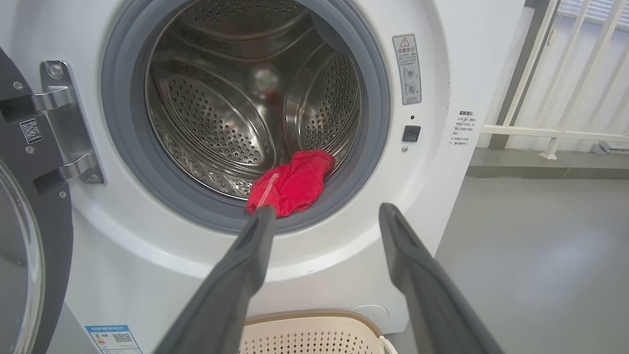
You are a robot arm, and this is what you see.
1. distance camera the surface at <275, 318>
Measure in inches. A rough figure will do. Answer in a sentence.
The depth of the surface at <275, 318> is 18 inches.
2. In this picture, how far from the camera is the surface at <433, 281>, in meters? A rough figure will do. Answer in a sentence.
Along the camera's viewing axis, the surface at <433, 281> is 0.06 meters out.
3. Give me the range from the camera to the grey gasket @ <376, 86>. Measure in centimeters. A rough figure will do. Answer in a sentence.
The distance from the camera to the grey gasket @ <376, 86> is 32 centimeters.
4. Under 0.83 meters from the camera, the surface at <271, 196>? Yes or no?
yes
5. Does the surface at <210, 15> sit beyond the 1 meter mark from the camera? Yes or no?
no
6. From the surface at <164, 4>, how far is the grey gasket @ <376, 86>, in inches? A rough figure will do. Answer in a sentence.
The vector from the surface at <164, 4> to the grey gasket @ <376, 86> has a length of 9 inches.
